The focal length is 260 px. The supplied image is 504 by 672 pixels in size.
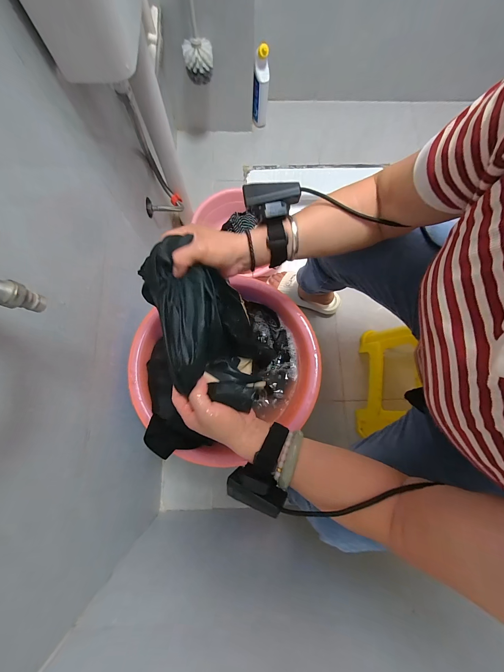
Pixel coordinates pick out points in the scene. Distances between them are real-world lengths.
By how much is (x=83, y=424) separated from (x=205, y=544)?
1.105ft

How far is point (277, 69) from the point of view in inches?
36.18

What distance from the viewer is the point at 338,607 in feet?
1.232

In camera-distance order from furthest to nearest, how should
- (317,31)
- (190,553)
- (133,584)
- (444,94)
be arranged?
(444,94), (317,31), (190,553), (133,584)

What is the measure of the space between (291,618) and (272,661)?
63 mm

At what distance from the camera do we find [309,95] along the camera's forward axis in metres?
0.998

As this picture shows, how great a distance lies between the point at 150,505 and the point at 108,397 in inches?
14.21

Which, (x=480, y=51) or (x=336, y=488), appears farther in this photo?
(x=480, y=51)

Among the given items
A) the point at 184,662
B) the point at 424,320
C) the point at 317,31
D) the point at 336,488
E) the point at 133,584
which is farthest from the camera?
the point at 317,31

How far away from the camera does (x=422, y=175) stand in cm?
25.9

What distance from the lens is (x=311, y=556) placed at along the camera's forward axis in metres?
0.472

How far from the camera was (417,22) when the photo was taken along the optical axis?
2.637 feet

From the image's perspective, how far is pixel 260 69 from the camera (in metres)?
0.819

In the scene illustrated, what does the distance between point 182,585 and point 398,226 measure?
623 mm

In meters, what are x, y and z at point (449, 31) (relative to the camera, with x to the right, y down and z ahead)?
(0.626, -0.966, 0.836)

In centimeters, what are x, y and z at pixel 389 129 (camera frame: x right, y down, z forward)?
(55.5, -83.3, 106.6)

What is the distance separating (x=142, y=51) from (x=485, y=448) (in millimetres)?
767

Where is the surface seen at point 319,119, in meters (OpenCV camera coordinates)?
(0.264, -0.848, 1.032)

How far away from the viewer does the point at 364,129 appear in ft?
3.475

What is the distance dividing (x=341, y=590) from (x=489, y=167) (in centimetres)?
55.7

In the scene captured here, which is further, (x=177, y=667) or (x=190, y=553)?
(x=190, y=553)

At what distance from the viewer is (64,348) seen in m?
0.358

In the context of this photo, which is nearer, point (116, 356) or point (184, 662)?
point (184, 662)
